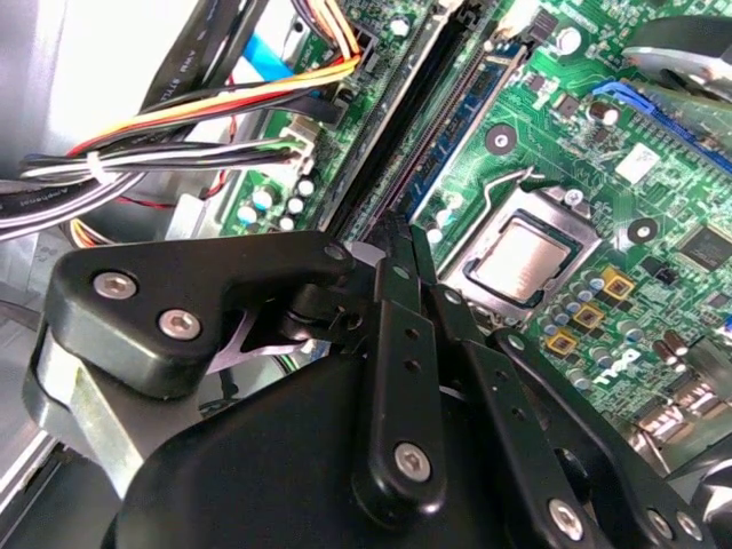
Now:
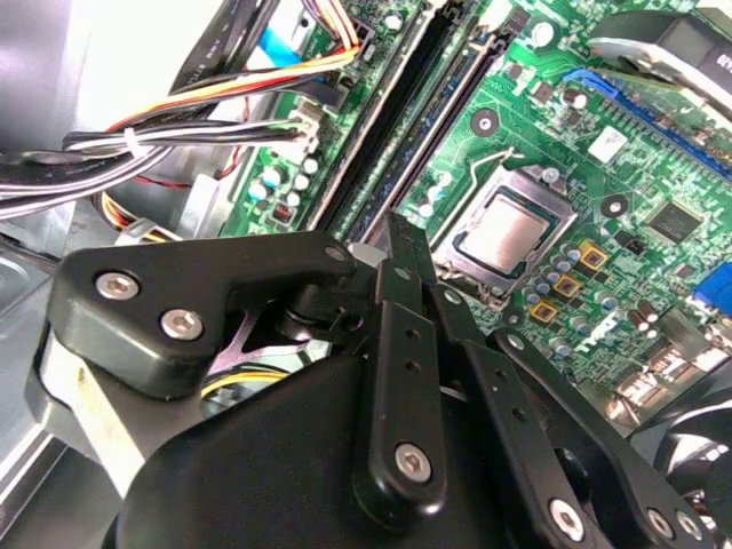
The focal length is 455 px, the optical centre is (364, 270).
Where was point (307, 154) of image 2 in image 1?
[301, 176]
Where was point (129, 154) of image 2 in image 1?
[95, 181]
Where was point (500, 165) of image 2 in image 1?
[517, 186]
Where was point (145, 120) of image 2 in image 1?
[112, 143]
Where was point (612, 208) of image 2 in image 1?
[640, 233]
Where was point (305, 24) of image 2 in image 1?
[299, 29]
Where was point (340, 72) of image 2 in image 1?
[338, 84]
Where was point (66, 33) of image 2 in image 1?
[33, 38]
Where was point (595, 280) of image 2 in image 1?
[618, 309]
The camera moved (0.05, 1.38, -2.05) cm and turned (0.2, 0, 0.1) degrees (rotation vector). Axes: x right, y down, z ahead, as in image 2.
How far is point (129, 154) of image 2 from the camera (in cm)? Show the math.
Same point in image 1: (95, 181)
Lens distortion: small
Without the rotation = (95, 181) rotated by (-0.2, 0, -0.1) degrees = (95, 183)
Parallax in x = 95 - 129 = -34 px
Pixels from centre = 95 - 364 = -269 px
Depth = (focal length * move right - pixels from centre * move ahead) / parallax = (455 * 0.05 - (-269) * (-2.05)) / (-34) = (22.75 - 551.45) / (-34) = -528.7 / (-34) = 15.6 cm
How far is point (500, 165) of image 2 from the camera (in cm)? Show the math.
Same point in image 1: (517, 186)
Lens distortion: small
Without the rotation = (517, 186) rotated by (-0.2, 0, -0.1) degrees = (517, 187)
Parallax in y = 187 - 165 = 22 px
Pixels from centre = 187 - 270 = -83 px
Depth = (focal length * move down - pixels from centre * move ahead) / parallax = (455 * 1.38 - (-83) * (-2.05)) / 22 = (627.9 - 170.15) / 22 = 457.75 / 22 = 20.8 cm
